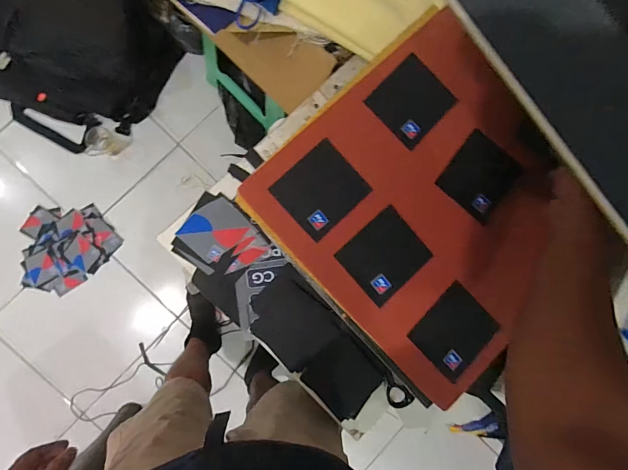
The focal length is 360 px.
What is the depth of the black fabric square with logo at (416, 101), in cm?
46.8
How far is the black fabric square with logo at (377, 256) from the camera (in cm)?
45.7
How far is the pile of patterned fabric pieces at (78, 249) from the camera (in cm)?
112.1
